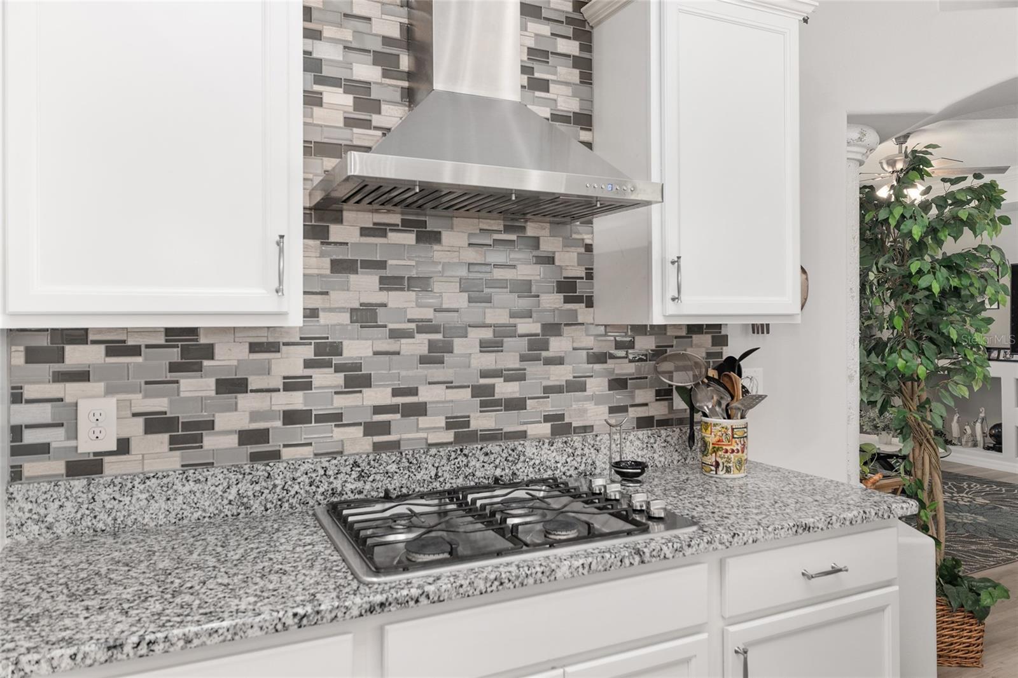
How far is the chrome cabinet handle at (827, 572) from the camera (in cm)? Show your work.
Edge pixels: (801, 576), (847, 566)
Physical size ≈ 10.9 cm
Size in pixels = sqrt((847 - 801)^2 + (576 - 566)^2) = 47 px
Focal length ≈ 710 px
Distance = focal length * physical size / size in pixels = 710 * 10.9 / 47 = 164.7 cm
